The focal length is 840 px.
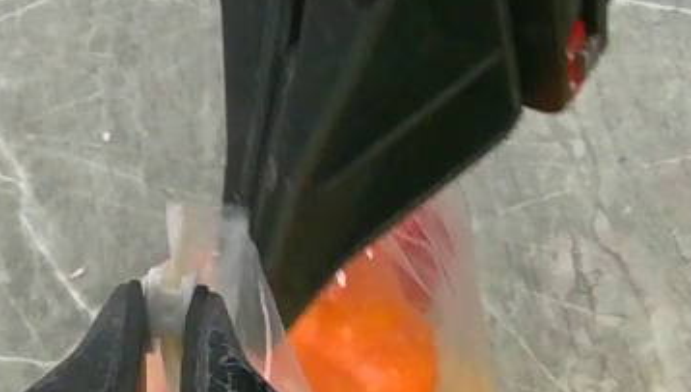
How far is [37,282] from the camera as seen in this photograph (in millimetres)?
427

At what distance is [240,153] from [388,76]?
34 millimetres

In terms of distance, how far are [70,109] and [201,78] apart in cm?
7.8

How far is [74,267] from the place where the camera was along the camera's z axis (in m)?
0.427

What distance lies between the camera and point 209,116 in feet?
1.458

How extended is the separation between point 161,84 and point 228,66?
29.9 cm

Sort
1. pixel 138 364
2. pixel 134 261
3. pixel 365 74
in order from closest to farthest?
pixel 138 364, pixel 365 74, pixel 134 261

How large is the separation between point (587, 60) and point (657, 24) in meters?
0.265

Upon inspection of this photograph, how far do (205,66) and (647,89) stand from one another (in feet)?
0.724

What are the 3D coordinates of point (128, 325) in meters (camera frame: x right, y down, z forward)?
(-0.031, 0.019, 0.116)

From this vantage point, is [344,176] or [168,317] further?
[344,176]

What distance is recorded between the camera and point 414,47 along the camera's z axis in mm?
174

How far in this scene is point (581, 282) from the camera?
0.396 m

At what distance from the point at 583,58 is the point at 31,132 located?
352mm

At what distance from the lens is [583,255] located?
400 millimetres

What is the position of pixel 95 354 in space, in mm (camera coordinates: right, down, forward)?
(-33, 21, 105)

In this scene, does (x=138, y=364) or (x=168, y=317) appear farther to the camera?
(x=168, y=317)

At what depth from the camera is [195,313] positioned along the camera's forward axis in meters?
0.124

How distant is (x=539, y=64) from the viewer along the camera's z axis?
0.609 ft

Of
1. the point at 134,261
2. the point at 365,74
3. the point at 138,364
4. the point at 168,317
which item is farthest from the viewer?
the point at 134,261

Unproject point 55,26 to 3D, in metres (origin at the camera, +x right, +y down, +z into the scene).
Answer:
(-0.172, -0.101, 0.475)

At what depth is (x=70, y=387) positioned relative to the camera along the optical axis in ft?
0.302
